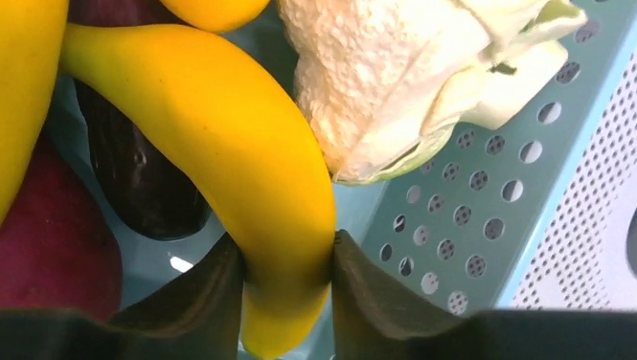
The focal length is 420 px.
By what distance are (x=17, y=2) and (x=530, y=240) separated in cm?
15.0

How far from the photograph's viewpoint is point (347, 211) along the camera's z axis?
20.4 centimetres

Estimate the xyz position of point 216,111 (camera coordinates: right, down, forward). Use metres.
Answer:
(-0.023, -0.016, 0.094)

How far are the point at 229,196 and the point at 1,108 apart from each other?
5.2 centimetres

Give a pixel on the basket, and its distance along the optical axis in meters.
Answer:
(481, 226), 0.154 meters

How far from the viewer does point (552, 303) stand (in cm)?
18.0

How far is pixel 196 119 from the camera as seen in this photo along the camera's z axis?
9.5cm

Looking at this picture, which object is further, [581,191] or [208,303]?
[581,191]

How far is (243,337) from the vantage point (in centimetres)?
14.3

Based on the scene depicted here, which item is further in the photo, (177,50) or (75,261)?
(75,261)

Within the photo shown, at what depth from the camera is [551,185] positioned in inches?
5.44

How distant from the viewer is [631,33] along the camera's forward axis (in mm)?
134

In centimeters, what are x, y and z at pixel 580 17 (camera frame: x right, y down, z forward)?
(6.1, -3.8, 10.0)

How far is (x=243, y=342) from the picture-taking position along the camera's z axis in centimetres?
14.5

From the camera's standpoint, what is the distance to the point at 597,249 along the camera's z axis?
0.183m

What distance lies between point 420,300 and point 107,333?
0.204 ft

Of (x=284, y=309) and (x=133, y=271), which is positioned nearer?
(x=284, y=309)

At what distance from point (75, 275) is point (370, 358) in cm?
10.0
